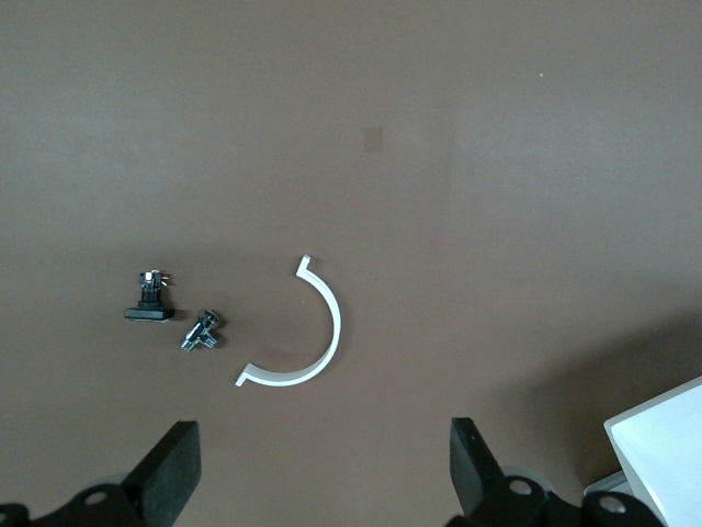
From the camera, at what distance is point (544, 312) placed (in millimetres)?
554

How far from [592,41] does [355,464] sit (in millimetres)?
619

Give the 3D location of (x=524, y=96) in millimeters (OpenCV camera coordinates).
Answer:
(204, -206, 505)

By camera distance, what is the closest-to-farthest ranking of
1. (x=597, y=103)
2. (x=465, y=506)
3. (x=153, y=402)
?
(x=465, y=506) → (x=597, y=103) → (x=153, y=402)

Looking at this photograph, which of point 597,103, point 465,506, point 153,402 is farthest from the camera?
point 153,402

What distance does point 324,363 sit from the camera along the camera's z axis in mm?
553

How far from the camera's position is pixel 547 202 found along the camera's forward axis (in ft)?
1.733

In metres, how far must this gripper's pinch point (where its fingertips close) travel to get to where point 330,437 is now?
0.461

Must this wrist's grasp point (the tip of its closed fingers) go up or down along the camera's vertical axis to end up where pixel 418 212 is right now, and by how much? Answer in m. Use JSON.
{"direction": "up", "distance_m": 0.132}

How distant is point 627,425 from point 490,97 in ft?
1.275

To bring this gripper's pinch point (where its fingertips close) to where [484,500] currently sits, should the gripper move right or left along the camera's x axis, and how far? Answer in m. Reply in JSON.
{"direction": "right", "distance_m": 0.042}

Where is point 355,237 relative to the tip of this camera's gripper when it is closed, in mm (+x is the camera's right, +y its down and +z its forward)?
(12, -101, 375)

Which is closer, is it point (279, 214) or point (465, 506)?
point (465, 506)

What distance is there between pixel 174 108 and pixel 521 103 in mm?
418

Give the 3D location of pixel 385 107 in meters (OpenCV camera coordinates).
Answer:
(0.037, -0.193, 0.509)

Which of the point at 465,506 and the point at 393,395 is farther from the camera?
the point at 393,395

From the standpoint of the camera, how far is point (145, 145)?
52.0 cm

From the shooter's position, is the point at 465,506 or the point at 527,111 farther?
the point at 527,111

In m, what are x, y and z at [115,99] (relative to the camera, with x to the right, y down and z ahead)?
(-0.289, -0.204, 0.510)

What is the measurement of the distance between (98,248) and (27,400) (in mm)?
244

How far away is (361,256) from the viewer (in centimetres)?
54.3

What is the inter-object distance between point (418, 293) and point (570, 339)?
0.214 metres

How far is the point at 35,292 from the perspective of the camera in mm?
555

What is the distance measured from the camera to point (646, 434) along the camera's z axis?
428 millimetres

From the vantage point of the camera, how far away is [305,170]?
524mm

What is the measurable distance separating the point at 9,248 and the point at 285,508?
20.24 inches

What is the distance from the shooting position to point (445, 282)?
0.549 m
